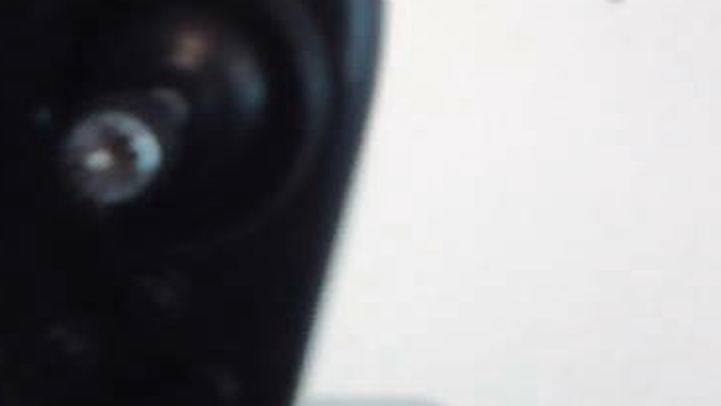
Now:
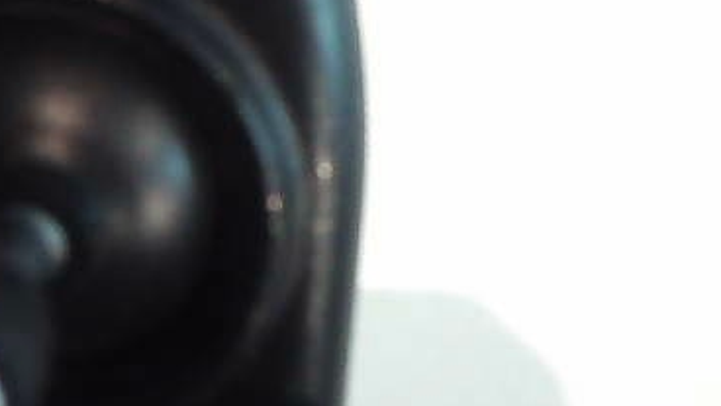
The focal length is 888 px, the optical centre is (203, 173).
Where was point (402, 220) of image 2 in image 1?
[450, 180]
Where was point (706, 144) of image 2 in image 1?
[683, 155]
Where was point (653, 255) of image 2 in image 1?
[634, 235]
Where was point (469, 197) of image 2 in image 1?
[502, 169]
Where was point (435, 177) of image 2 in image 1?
[479, 150]
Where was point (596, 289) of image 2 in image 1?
[588, 255]
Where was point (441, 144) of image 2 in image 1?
[488, 126]
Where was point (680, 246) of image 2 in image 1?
[655, 231]
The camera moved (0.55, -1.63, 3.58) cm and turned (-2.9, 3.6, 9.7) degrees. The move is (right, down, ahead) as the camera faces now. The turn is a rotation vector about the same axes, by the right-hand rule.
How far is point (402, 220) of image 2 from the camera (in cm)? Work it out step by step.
Match in image 1: (450, 180)
Lens distortion: small
Corrected for the turn = (450, 180) rotated by (2.9, -3.6, -9.7) degrees = (385, 99)
Disparity in y = 99 − 220 = -121 px
Pixels from centre = 99 − 173 = -74 px
Depth = (focal length × move down − pixels from centre × move ahead) / disparity = (888 × (-1.63) − (-74) × 3.58) / (-121) = (-1447.44 − (-264.92)) / (-121) = -1182.52 / (-121) = 9.8 cm
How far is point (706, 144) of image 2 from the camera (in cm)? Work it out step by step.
Match in image 1: (683, 155)
Lens distortion: small
Corrected for the turn = (683, 155) rotated by (2.9, -3.6, -9.7) degrees = (602, 37)
Disparity in y = 37 − 144 = -107 px
Pixels from centre = 37 − 173 = -136 px
Depth = (focal length × move down − pixels from centre × move ahead) / disparity = (888 × (-1.63) − (-136) × 3.58) / (-107) = (-1447.44 − (-486.88)) / (-107) = -960.56 / (-107) = 9.0 cm
